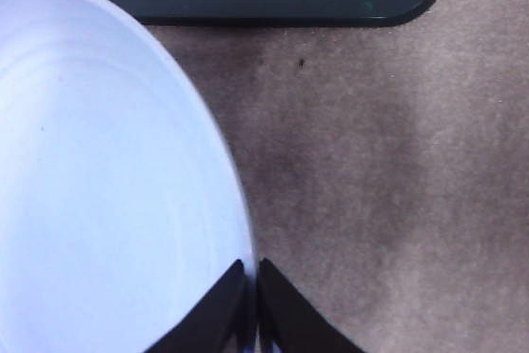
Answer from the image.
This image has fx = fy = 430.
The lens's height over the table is 20 centimetres.
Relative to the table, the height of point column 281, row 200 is 0 centimetres.
